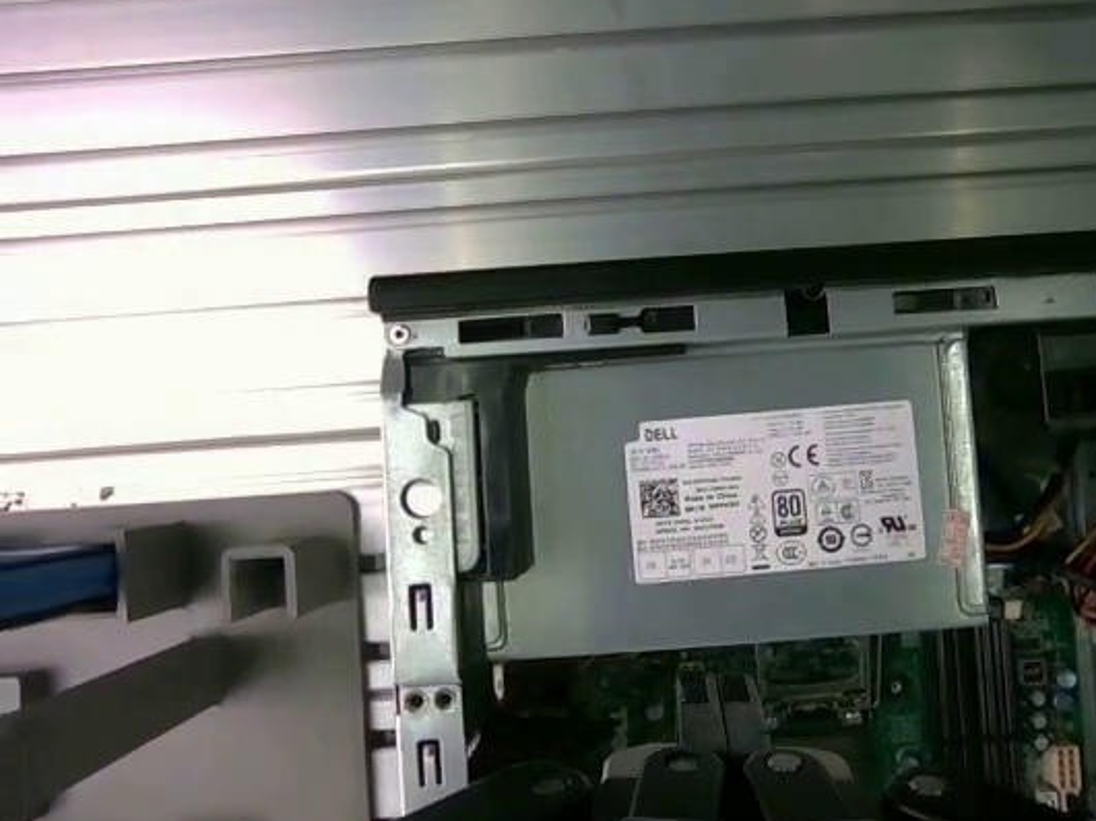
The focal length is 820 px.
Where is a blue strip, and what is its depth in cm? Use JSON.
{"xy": [46, 584], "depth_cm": 29.4}
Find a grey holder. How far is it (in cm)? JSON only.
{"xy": [124, 725], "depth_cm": 29.5}
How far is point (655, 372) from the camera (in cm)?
21.8
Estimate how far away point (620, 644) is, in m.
0.215
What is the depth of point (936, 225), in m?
0.382
